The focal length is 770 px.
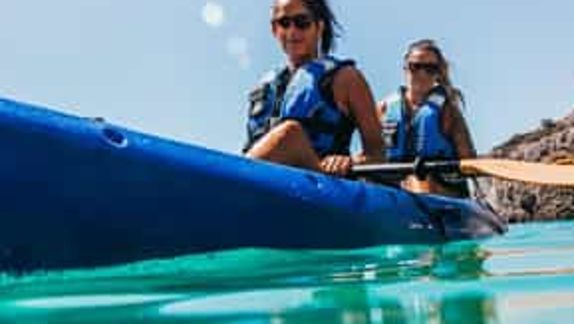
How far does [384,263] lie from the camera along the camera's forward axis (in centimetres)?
346

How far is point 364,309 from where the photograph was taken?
198cm

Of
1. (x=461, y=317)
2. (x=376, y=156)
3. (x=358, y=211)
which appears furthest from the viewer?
(x=376, y=156)

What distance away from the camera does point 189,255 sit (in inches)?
143

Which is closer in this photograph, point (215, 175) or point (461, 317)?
point (461, 317)

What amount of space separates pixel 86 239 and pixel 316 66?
194 cm

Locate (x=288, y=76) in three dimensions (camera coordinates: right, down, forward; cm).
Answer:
(1, -59, 523)

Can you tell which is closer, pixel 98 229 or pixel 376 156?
pixel 98 229

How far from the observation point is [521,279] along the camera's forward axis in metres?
2.46

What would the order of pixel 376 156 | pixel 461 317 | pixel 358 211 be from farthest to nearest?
pixel 376 156 → pixel 358 211 → pixel 461 317

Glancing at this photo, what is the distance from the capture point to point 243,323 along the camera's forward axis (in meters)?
1.89

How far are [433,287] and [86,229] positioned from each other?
5.51 ft

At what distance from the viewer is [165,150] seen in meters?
3.55

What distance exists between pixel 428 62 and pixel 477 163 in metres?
2.02

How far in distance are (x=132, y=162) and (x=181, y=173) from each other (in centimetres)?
24

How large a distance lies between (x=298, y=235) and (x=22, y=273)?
1315 millimetres

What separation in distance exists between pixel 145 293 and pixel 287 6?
9.31 ft

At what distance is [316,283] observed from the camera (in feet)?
8.80

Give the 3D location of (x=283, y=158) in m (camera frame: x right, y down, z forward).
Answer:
(-0.02, -0.03, 4.56)

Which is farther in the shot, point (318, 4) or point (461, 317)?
point (318, 4)

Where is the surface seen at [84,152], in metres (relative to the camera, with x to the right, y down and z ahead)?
(-0.87, -0.05, 3.33)

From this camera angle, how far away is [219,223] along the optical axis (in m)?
3.64

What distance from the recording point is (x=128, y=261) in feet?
11.6
